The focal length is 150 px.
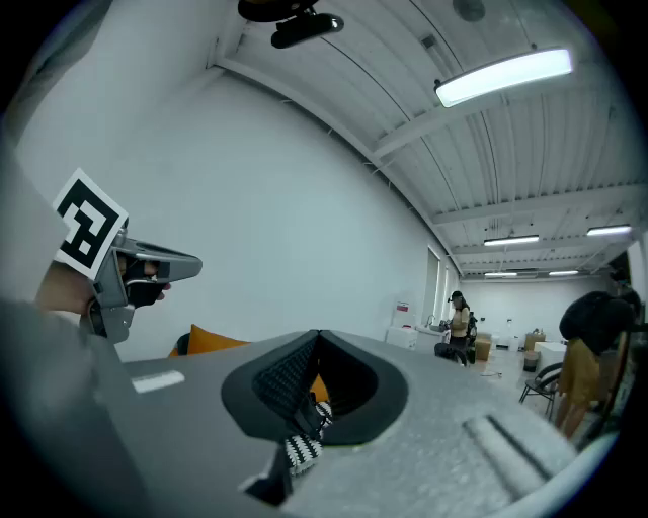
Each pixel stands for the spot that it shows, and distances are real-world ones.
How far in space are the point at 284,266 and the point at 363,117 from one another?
1.678 m

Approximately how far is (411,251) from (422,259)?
47.6cm

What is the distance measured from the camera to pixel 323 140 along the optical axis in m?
1.340

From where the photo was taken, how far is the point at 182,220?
27.99 inches

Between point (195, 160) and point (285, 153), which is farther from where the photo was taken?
point (285, 153)

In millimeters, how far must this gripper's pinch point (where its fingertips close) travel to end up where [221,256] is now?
961

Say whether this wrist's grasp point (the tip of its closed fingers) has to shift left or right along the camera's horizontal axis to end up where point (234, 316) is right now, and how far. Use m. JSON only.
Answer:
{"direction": "left", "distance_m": 0.551}

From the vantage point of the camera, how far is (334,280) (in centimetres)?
130.8

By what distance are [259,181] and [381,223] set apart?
1.393m

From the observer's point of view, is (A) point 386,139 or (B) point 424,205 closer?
(A) point 386,139

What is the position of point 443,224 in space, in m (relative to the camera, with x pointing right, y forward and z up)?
(2.167, 2.274, 0.594)

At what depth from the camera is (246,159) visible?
935mm

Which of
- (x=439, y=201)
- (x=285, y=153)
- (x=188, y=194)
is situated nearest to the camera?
(x=188, y=194)

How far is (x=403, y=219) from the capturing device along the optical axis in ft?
6.808

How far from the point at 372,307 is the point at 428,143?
194.0cm

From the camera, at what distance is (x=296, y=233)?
3.720 ft

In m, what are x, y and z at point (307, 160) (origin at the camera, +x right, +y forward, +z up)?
(-0.135, 1.225, 0.866)

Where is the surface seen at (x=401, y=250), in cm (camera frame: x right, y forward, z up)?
(109.8, 198.3, 9.6)

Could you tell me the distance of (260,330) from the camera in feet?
3.087

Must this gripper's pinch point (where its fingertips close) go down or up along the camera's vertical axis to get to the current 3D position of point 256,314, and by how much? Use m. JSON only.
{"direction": "down", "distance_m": 0.326}

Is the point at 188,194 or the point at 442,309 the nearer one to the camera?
the point at 188,194

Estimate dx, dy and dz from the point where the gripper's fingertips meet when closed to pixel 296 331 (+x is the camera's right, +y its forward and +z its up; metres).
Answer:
(-0.192, 0.974, -0.508)

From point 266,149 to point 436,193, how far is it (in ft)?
7.757

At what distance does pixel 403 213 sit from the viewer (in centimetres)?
209.3

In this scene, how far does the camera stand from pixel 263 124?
998 mm

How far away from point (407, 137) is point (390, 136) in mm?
213

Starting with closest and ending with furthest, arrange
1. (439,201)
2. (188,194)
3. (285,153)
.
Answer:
(188,194), (285,153), (439,201)
